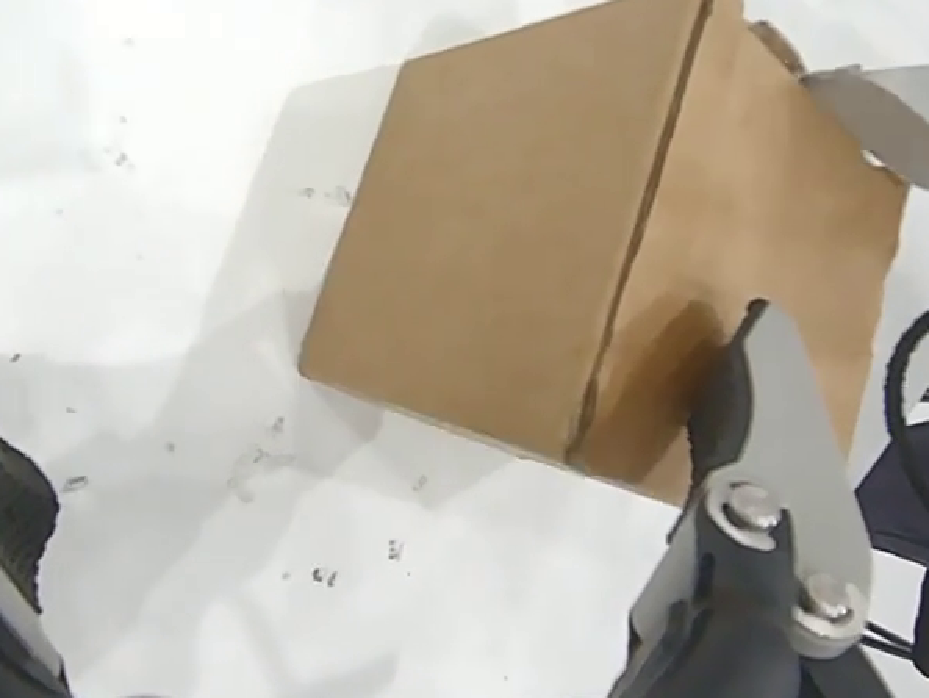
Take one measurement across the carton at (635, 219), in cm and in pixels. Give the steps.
Actual span ≈ 11.0 cm
Endpoints: (376, 134), (881, 301)
Span in pixels = √((881 − 376)² + (301 − 134)²) = 532 px
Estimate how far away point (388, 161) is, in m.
0.17
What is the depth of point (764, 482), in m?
0.09
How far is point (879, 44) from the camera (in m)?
0.31
